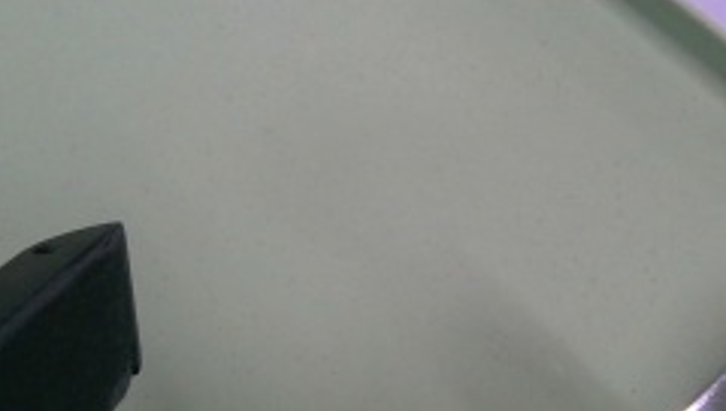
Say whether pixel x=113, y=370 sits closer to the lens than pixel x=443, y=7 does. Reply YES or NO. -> YES
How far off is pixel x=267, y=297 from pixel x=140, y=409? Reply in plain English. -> Around 1.6 inches.
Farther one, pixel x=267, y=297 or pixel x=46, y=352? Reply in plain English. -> My answer is pixel x=267, y=297.
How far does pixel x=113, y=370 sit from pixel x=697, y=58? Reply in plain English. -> I get 6.4 inches.
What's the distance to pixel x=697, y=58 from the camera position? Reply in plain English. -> Roughly 6.9 inches from the viewpoint.
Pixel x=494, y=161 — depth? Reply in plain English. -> Its depth is about 6.9 inches.
